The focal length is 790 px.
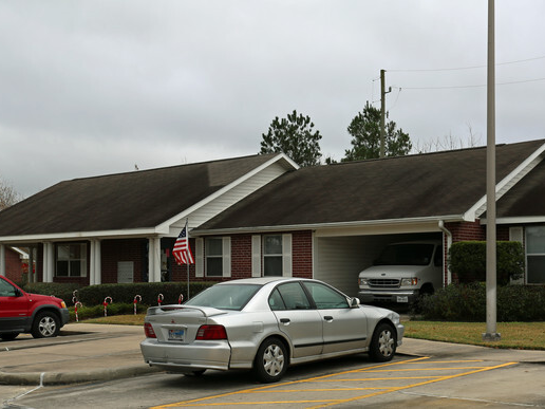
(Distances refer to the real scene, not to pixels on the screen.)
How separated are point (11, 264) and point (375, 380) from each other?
47.4m

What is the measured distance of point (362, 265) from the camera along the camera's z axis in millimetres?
27674

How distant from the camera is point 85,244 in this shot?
3357 centimetres

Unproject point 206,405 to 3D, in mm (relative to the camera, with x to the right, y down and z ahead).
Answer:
(-806, 2451, 9645)

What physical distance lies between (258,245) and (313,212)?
232cm

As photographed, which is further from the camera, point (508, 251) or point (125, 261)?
point (125, 261)

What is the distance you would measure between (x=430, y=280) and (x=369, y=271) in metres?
1.80

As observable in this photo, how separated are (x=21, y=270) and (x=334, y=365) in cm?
4721

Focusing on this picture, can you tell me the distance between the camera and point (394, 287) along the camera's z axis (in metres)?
22.6

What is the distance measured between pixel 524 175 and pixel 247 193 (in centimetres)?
1076

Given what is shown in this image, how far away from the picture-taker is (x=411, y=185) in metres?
26.3

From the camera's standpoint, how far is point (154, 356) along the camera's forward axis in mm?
11211

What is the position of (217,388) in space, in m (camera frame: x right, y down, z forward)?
(-0.78, 2.57, 11.05)

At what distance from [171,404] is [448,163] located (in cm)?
1982

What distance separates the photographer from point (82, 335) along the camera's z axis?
753 inches

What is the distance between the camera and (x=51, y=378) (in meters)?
11.8

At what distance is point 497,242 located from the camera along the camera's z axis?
21608mm

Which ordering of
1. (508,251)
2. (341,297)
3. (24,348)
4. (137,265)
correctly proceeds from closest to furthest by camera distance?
(341,297), (24,348), (508,251), (137,265)

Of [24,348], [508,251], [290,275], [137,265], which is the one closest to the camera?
[24,348]

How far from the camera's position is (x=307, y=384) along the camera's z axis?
36.3 ft

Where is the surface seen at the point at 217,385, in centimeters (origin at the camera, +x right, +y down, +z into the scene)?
(-80, 259, 1133)

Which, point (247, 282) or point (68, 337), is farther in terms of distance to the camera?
point (68, 337)
